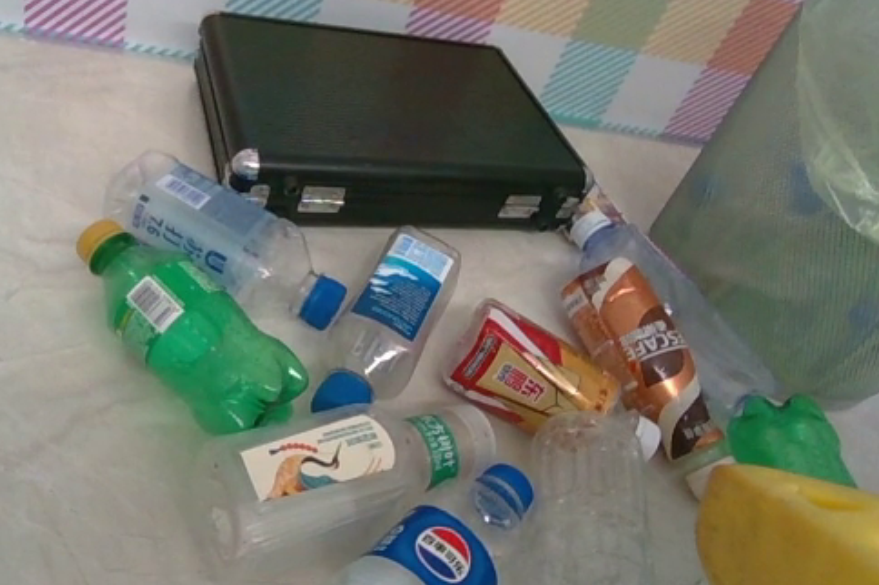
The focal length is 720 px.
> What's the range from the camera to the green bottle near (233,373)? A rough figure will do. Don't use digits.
thirty-six centimetres
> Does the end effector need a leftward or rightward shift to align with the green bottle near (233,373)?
left
